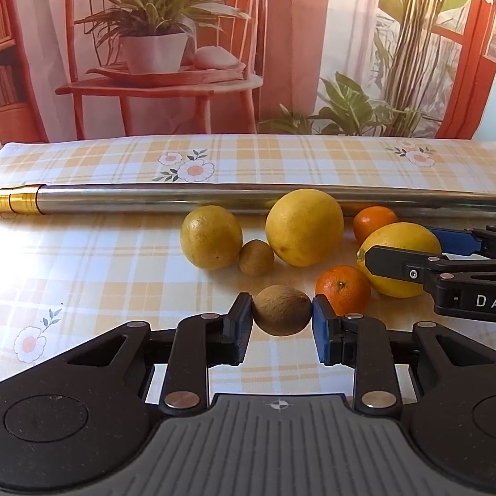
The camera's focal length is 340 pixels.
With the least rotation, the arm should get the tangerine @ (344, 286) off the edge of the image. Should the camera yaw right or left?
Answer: Left
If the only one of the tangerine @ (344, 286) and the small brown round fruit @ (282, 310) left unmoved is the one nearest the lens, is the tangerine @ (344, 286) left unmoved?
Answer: No
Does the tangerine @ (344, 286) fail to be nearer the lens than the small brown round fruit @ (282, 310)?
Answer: Yes
